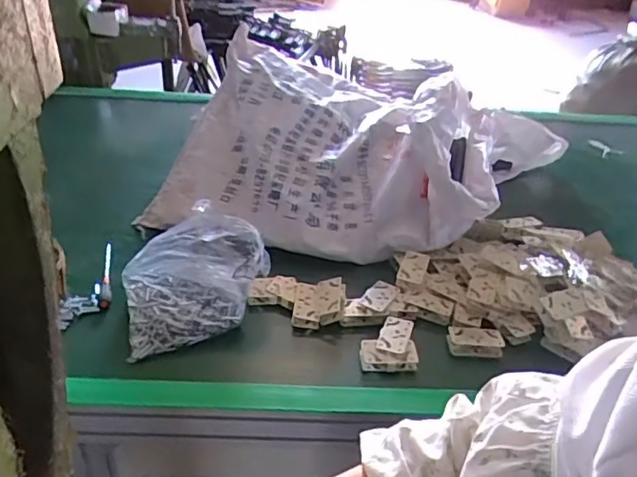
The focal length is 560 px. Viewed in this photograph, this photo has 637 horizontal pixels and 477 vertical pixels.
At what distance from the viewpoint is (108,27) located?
1.920 metres

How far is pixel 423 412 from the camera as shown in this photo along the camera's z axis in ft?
2.438

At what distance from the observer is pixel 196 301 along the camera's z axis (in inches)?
33.41

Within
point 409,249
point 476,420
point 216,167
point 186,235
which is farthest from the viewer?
point 216,167

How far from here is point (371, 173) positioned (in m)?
1.131

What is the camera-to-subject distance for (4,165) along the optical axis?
19.2cm

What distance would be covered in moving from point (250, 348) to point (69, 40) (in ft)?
5.035

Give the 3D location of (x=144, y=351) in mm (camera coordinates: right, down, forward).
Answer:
(-249, 162, 804)

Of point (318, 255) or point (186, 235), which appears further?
point (318, 255)

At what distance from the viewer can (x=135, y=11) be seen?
2.091 meters

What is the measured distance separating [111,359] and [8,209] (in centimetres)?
64.0

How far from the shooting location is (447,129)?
1.049 metres

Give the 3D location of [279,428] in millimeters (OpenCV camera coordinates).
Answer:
(-52, 256, 758)

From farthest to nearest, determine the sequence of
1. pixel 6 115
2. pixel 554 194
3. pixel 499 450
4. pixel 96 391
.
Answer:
pixel 554 194 → pixel 96 391 → pixel 499 450 → pixel 6 115

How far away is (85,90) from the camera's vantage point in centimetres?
182.3

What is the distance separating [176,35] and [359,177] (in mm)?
1331

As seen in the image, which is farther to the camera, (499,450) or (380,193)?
(380,193)

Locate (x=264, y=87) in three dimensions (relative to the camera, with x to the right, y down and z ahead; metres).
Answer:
(-0.112, -0.312, 1.161)

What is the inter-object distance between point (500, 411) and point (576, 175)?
46.40 inches

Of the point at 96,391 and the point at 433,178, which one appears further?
the point at 433,178

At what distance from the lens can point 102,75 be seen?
204.6 cm

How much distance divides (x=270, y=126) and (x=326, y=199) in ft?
0.592

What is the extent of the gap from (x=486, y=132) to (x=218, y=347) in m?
0.769
